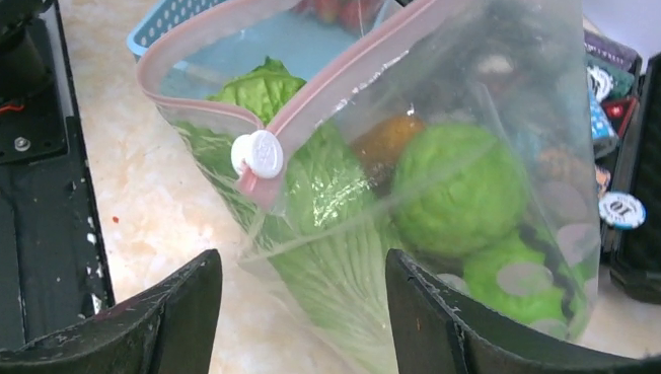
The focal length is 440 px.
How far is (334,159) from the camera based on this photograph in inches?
8.11

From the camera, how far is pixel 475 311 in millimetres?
95

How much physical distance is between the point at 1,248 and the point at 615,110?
0.606 m

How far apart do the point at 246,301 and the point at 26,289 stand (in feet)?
0.582

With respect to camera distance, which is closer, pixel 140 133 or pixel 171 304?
pixel 171 304

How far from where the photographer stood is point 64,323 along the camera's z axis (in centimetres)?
33.3

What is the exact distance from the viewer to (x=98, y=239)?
0.379 m

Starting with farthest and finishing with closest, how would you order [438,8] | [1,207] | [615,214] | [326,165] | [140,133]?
[140,133] → [615,214] → [1,207] → [326,165] → [438,8]

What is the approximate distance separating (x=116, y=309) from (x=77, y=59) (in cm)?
49.0

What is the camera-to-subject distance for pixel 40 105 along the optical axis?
43.0 centimetres

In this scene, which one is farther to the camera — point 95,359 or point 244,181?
point 244,181

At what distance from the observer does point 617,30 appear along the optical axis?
664mm

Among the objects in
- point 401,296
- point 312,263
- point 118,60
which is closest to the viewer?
point 401,296

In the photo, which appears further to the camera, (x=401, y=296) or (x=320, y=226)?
(x=320, y=226)

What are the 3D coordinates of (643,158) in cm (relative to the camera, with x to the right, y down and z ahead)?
(32.0, -2.9, 45.7)

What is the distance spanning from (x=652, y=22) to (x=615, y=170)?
0.324 meters

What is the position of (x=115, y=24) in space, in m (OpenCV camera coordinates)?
(-0.260, -0.195, 0.523)

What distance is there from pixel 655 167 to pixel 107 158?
543mm

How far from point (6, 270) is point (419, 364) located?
14.68 inches

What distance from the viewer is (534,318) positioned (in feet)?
0.801

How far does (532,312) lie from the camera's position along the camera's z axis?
24.3 centimetres

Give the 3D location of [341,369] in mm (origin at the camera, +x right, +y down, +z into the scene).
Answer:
(9, 148, 350)

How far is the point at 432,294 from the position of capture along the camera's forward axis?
0.342ft
